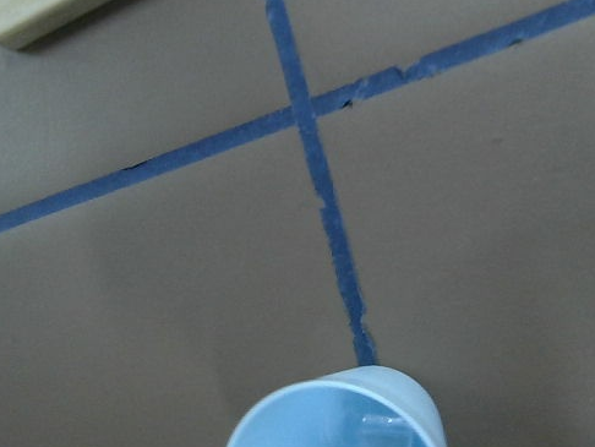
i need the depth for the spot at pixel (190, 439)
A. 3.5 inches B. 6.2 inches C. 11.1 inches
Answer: C
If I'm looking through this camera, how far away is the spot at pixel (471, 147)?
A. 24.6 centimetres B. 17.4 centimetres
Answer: A
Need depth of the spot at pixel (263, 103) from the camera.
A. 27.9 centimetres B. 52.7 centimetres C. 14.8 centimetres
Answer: A
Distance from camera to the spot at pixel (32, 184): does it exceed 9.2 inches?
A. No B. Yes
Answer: B
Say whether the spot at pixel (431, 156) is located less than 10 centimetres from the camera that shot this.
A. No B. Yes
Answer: A
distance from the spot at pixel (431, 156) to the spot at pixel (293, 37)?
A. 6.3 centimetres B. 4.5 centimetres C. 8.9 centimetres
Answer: C
